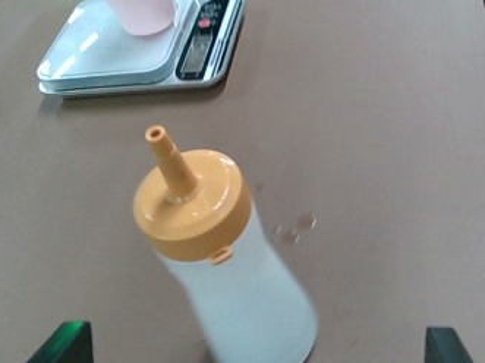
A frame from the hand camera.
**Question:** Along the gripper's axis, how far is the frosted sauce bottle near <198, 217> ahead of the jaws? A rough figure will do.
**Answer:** 9 centimetres

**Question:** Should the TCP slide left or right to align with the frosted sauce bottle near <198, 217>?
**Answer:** left

